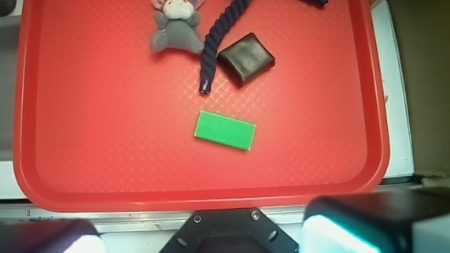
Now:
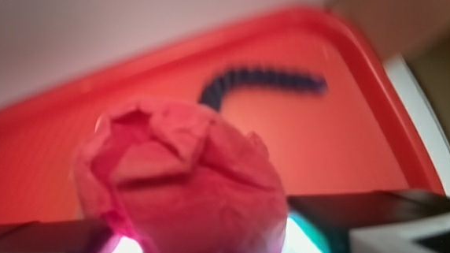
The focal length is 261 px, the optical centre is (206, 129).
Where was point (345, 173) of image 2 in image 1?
[321, 59]
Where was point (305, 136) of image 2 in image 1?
[302, 28]
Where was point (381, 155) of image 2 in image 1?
[349, 58]
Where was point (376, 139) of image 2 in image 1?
[349, 47]
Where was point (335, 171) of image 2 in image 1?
[314, 55]
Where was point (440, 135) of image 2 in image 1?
[397, 64]
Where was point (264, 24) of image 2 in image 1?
out of view
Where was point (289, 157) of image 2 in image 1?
[288, 36]
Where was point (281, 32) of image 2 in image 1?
out of view
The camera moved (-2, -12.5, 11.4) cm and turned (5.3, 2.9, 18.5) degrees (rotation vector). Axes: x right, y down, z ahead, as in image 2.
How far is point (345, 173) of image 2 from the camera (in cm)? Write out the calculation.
Same point in image 1: (321, 59)
Lens distortion: small
With the camera's turn undone = (321, 59) rotated by (-5.3, -2.9, -18.5) degrees = (280, 56)
Disparity in y = 56 - 173 = -117 px
Pixels from centre = 56 - 129 = -73 px
Depth = (focal length * move down - pixels from centre * move ahead) / disparity = (261 * (-12.5) - (-73) * 11.4) / (-117) = (-3262.5 - (-832.2)) / (-117) = -2430.3 / (-117) = 20.8 cm
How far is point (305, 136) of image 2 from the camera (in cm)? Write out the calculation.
Same point in image 1: (302, 28)
Lens distortion: small
With the camera's turn undone = (302, 28) rotated by (-5.3, -2.9, -18.5) degrees = (253, 34)
Disparity in y = 34 - 136 = -102 px
Pixels from centre = 34 - 129 = -95 px
Depth = (focal length * move down - pixels from centre * move ahead) / disparity = (261 * (-12.5) - (-95) * 11.4) / (-102) = (-3262.5 - (-1083)) / (-102) = -2179.5 / (-102) = 21.4 cm
